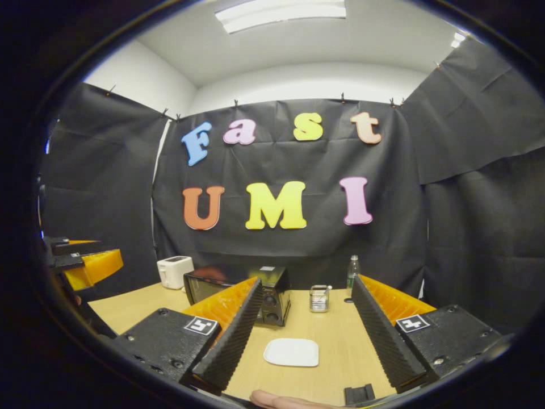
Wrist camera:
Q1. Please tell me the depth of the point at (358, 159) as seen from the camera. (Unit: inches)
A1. 41.2 in

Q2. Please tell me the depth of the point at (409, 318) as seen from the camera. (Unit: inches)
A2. 2.3 in

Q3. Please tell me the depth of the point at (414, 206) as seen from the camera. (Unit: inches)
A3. 32.6 in

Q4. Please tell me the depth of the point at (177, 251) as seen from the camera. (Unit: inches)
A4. 45.4 in

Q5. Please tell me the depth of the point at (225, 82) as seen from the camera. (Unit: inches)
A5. 77.0 in

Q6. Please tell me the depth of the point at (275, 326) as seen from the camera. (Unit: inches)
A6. 19.2 in

